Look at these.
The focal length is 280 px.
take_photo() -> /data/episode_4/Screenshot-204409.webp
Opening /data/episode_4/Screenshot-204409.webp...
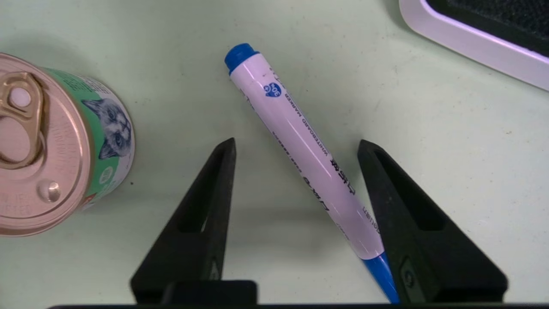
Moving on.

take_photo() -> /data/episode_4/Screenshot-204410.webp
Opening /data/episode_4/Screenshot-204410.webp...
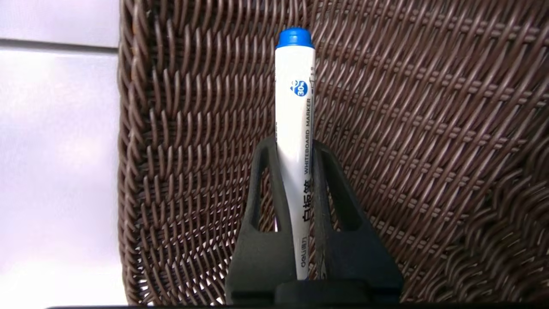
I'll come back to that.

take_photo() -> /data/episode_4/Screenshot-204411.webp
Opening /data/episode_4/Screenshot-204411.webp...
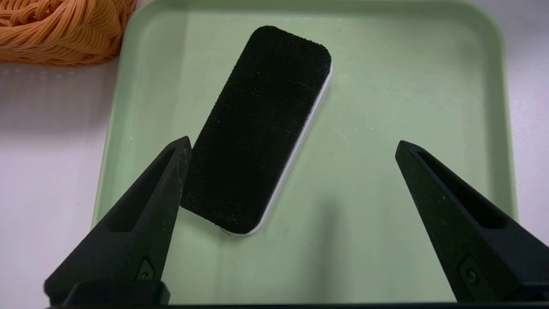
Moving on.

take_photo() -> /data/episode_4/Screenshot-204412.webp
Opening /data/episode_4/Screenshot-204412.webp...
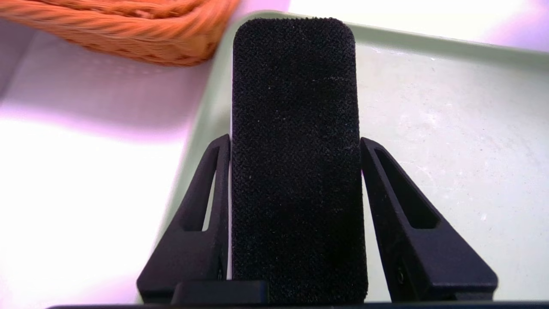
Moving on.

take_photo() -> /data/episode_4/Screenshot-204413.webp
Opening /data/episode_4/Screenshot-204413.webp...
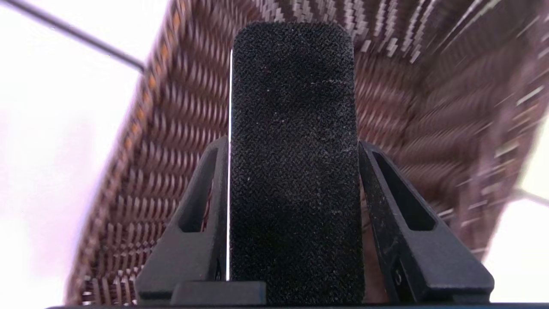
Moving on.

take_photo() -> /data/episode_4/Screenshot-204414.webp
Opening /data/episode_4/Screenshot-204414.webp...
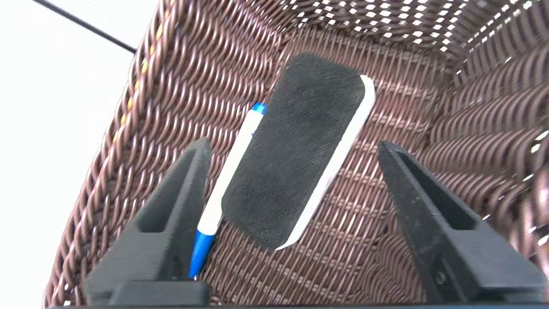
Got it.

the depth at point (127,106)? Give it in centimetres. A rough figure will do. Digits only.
15

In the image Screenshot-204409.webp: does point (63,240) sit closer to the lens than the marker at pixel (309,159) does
no

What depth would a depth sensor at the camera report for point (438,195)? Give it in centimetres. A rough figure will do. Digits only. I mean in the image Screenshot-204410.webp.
14

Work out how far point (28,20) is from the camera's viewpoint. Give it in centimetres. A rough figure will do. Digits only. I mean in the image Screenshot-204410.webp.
10

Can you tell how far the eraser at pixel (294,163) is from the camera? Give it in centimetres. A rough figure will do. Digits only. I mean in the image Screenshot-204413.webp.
11

